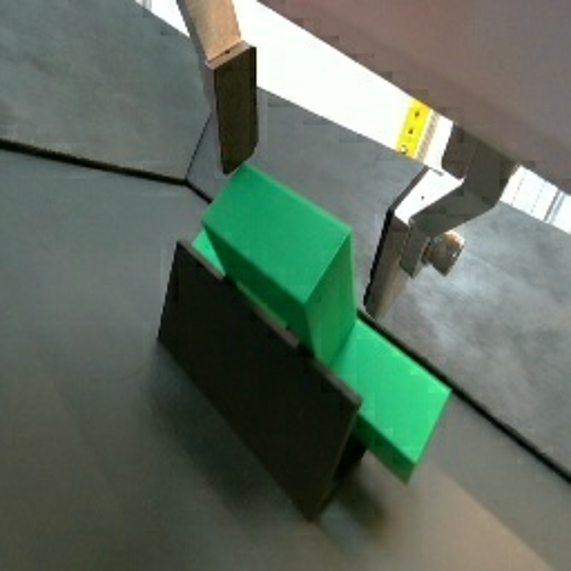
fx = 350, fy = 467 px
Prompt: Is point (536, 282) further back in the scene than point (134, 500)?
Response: yes

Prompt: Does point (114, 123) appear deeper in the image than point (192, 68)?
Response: no

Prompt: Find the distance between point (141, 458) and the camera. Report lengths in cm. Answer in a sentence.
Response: In camera coordinates, point (141, 458) has a depth of 14.3 cm.

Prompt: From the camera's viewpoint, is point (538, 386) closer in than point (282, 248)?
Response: no

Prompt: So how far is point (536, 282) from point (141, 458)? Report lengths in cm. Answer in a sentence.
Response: The straight-line distance between point (536, 282) and point (141, 458) is 39.3 cm.

